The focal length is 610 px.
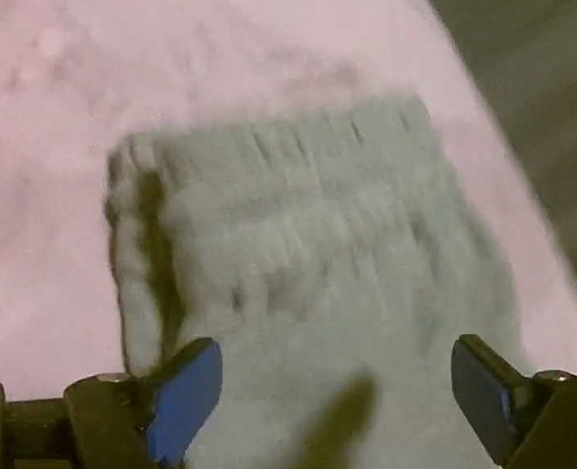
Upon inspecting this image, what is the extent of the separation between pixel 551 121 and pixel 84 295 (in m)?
1.142

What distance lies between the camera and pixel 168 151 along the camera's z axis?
0.189 metres

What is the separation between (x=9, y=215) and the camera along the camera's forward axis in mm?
171

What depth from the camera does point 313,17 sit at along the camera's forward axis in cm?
36.2

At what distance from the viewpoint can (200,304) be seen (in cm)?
17.0

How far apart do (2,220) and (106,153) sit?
2.02 inches

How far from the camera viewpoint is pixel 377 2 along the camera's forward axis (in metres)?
0.446

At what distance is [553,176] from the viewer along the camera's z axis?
1.146 meters

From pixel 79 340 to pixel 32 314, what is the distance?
15 mm

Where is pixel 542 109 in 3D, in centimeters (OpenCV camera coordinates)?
(50.6, -25.0, 113.7)

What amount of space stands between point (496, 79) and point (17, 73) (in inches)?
45.38

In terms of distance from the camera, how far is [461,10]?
1201 millimetres

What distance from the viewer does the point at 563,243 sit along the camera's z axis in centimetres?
114.7

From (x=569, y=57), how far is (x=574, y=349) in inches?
34.32

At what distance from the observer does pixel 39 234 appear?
0.176 metres

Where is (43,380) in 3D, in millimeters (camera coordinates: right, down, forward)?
(-66, 39, 153)

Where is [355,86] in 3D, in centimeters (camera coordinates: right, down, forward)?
(3.9, -8.8, 35.7)
